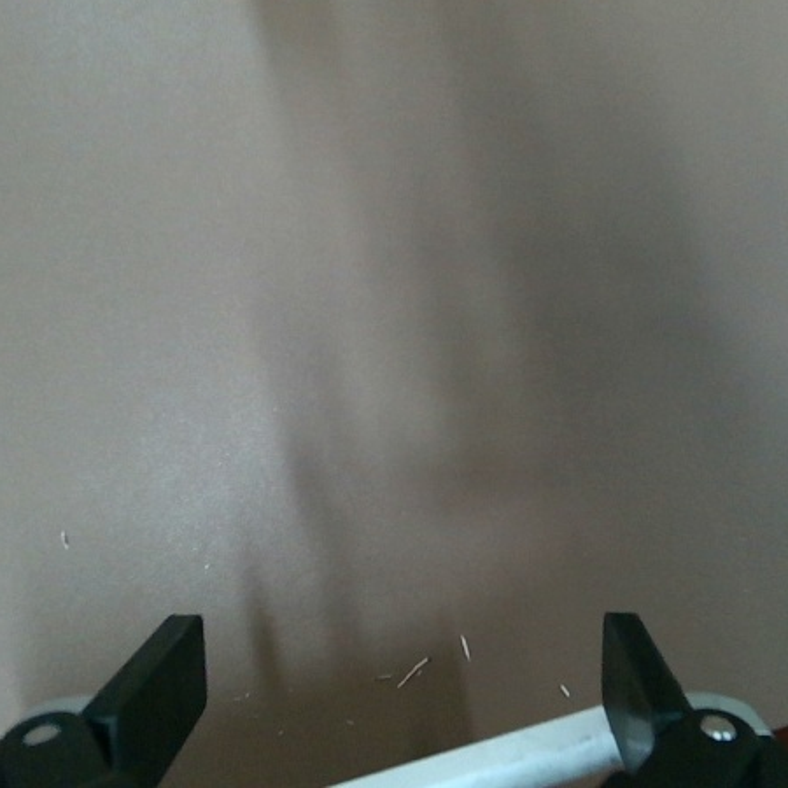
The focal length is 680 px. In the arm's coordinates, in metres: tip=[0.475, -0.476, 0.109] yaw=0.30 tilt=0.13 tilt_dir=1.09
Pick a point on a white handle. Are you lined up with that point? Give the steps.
White handle: at (494, 757)
Spot straight below the gripper: (397, 526)
Error right in the image ≈ 0.019 m
Error up in the image ≈ -0.023 m
Image right, in the arm's axes = (cos(yaw), sin(yaw)) = (cos(0.30), sin(0.30)) = (0.955, 0.296)
Image up, in the arm's axes = (-sin(yaw), cos(yaw)) = (-0.296, 0.955)
Move = error right × image right + error up × image up = 0.019 × (0.955, 0.296) + (-0.023) × (-0.296, 0.955) = (0.025, -0.016) m
Goal = tip + move = (0.475, -0.476) + (0.025, -0.016) = (0.500, -0.492) m
Distance to move = √(0.025² + (-0.016)²) = 0.030 m
Lined up (within 0.02 m)? 0.030 ≥ 0.02, so no
